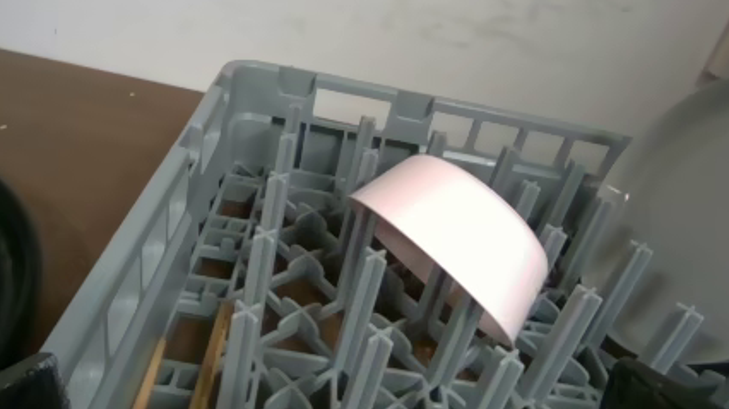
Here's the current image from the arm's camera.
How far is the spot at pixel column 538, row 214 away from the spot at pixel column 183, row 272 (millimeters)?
300 mm
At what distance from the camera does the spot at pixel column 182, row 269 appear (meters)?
0.320 m
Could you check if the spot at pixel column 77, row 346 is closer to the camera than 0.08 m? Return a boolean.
False
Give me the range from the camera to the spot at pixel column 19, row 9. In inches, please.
22.5 in
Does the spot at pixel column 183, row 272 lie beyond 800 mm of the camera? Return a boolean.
False
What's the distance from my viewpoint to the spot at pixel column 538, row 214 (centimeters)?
48.1 cm
